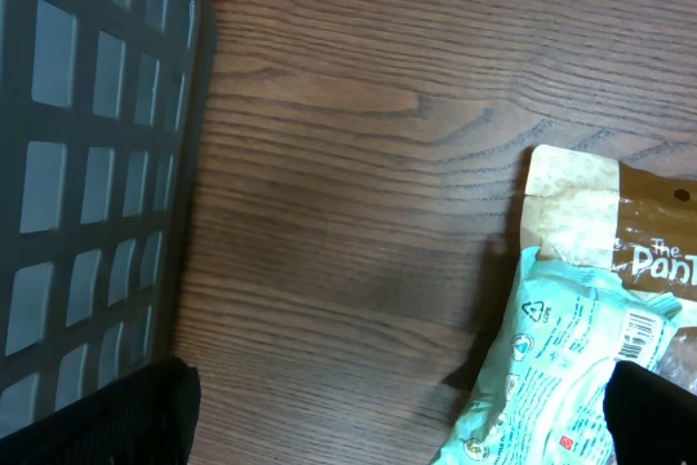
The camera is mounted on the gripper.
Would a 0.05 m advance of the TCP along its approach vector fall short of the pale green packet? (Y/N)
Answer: Y
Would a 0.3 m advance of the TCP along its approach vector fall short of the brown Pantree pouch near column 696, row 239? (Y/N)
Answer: N
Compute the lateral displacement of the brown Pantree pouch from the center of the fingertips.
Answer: Something like 0.144 m right.
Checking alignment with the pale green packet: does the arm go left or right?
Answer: Easy: right.
